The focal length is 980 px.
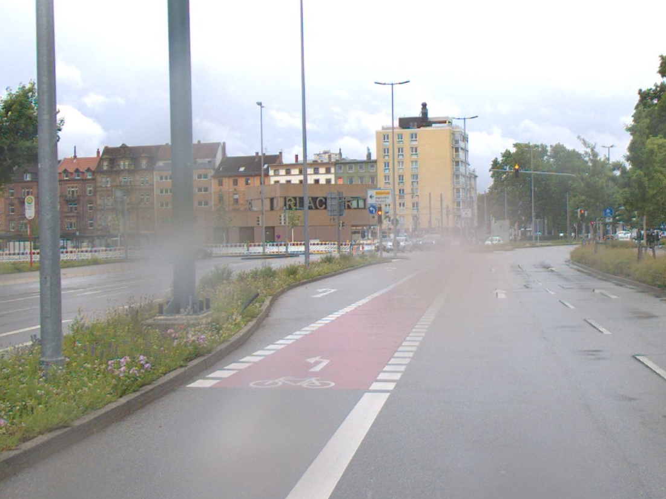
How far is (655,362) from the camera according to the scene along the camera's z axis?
39.0 feet

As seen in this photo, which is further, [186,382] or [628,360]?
[628,360]

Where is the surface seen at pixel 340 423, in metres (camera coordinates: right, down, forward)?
(0.07, 1.40, 8.36)

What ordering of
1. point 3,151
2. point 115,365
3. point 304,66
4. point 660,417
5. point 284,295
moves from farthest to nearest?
point 3,151 > point 304,66 > point 284,295 > point 115,365 > point 660,417

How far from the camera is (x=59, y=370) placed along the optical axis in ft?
32.5

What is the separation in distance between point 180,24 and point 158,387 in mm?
7163

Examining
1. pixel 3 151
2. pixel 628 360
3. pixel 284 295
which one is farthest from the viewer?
pixel 3 151

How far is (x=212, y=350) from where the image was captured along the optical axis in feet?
40.5

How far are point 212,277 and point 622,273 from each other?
57.5 ft

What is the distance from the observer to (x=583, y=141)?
1939 inches

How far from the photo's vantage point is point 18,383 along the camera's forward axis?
9.47 meters

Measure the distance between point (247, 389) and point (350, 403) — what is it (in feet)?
4.83

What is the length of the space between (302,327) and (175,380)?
712 cm

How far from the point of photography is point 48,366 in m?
10.1

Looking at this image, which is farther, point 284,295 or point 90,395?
point 284,295

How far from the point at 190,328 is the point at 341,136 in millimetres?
51790

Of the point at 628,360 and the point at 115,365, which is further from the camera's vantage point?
the point at 628,360

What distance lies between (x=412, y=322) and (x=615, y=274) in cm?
2227

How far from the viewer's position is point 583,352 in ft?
43.1

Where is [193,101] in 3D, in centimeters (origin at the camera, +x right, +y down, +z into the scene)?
(-214, -217, 1534)

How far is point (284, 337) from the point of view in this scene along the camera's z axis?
15.6m

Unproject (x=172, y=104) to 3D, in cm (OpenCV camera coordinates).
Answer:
(-244, -213, 1530)

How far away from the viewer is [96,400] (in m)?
8.65
